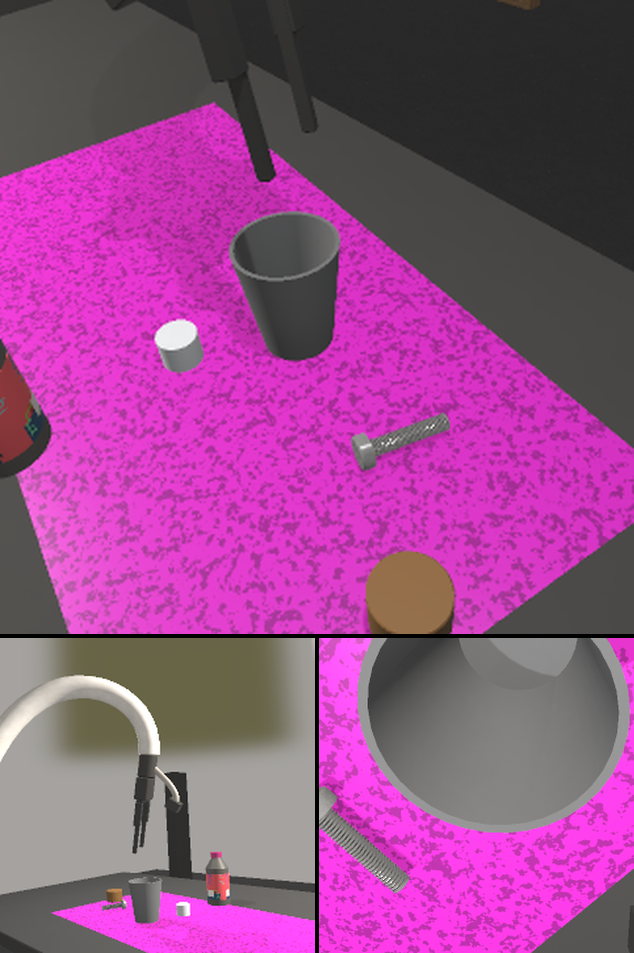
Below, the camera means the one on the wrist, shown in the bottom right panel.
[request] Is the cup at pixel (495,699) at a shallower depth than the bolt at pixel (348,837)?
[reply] yes
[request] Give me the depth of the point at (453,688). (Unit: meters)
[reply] Around 0.235 m.
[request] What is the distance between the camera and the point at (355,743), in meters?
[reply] The camera is 0.286 m from the point at (355,743).
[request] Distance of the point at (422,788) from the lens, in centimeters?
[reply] Around 19.3 cm.
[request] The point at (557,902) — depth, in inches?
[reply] The point at (557,902) sits about 12.6 in away.
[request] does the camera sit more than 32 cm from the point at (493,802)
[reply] no
